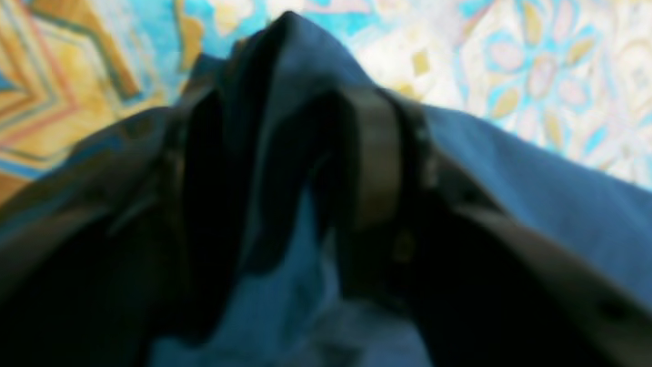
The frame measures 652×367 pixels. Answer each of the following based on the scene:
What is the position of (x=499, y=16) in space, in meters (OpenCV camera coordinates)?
(0.062, -0.060, 0.178)

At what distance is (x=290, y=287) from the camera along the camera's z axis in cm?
12.7

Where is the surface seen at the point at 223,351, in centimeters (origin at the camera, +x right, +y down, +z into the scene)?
(-2.6, 4.1, 12.3)

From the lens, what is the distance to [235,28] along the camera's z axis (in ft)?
0.426

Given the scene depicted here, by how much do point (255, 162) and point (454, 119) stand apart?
0.079 m

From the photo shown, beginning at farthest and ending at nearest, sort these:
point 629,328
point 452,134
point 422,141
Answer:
point 452,134 > point 422,141 > point 629,328

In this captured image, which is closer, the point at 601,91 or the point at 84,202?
the point at 84,202

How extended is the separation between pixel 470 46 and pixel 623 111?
0.292ft

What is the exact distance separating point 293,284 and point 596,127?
0.149 meters

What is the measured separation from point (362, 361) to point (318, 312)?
2.0 centimetres

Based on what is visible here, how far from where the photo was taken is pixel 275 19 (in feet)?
0.420

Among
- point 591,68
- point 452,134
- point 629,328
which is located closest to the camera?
point 629,328

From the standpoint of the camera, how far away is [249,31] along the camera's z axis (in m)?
0.132

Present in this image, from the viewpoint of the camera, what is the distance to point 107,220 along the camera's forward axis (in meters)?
0.077

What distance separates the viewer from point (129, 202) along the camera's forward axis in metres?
0.081

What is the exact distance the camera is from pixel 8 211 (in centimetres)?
10.7

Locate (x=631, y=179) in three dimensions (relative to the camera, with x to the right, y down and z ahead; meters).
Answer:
(0.129, -0.002, 0.217)

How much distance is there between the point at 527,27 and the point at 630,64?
0.063 metres

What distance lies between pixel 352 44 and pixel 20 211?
0.100 metres

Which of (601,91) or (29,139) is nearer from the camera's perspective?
(29,139)

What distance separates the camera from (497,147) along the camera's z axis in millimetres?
170

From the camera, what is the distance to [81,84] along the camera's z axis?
0.113 metres
